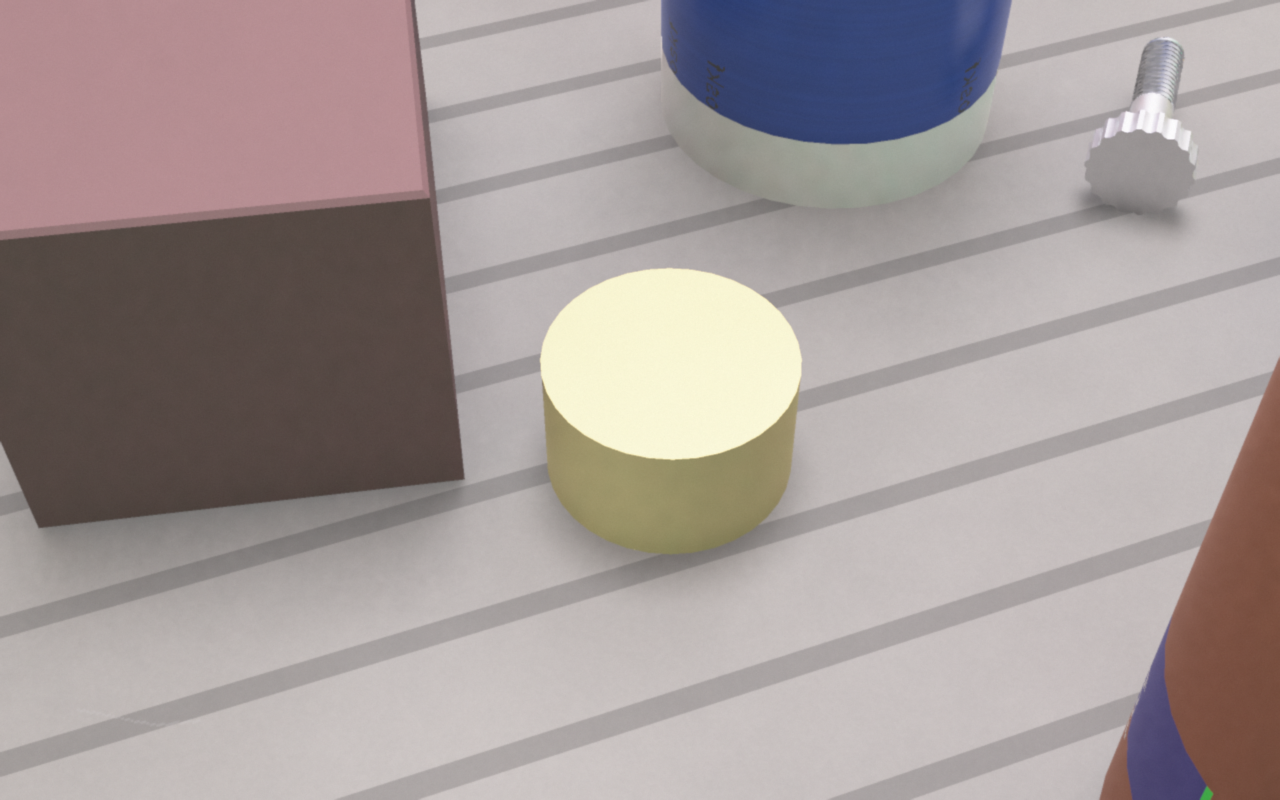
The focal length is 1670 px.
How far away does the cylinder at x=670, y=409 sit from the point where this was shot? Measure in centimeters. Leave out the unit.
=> 24.2
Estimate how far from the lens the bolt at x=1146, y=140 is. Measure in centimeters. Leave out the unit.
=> 29.1
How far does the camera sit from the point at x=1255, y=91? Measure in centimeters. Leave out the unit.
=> 32.7
